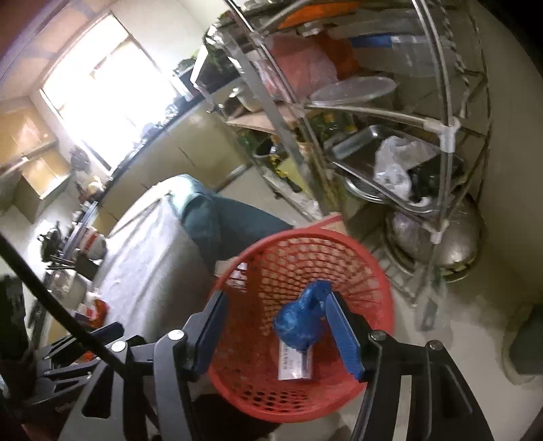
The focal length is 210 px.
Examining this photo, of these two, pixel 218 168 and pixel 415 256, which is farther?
pixel 218 168

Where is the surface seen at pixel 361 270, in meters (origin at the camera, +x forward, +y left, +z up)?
(0.231, -0.103, -0.037)

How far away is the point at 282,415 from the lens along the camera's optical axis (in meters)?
0.148

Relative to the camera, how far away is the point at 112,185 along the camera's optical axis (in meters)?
1.306

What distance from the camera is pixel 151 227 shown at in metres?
0.447

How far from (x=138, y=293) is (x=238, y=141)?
1.534m

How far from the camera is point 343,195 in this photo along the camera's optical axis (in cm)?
59.5

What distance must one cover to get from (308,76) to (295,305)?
20.15 inches

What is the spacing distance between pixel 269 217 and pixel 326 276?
0.860 feet

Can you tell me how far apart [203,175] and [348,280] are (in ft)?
5.256

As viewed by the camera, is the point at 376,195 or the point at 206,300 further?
the point at 376,195

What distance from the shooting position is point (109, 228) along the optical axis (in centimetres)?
132.2

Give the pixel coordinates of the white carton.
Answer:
(291,365)

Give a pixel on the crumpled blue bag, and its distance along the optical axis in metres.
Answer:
(300,321), 0.265 metres

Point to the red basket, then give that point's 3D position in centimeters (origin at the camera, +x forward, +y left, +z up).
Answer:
[373,281], at (20.3, -10.6, -4.6)

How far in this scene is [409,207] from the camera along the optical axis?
28.4 centimetres

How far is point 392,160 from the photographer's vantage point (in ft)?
1.117

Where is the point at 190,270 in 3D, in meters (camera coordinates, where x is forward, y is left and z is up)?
(0.298, 0.127, -0.048)

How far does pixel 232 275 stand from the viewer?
0.303 metres

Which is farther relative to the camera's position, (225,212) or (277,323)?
(225,212)
